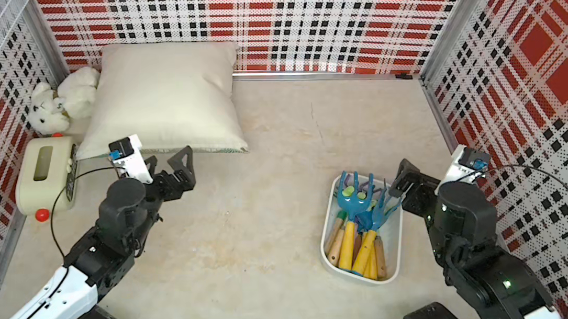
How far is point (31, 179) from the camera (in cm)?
88.8
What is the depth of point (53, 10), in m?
1.096
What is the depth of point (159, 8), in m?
1.098
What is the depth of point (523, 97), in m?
0.877
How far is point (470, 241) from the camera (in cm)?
50.1
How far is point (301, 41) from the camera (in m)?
1.211
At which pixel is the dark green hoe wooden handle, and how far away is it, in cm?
(382, 272), 82.8 cm
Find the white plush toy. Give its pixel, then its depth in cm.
(52, 110), 105.0 cm
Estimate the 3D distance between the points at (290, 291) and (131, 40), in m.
0.838
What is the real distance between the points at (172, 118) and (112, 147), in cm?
32.5
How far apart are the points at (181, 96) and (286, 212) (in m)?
0.404
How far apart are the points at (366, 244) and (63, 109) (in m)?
0.850
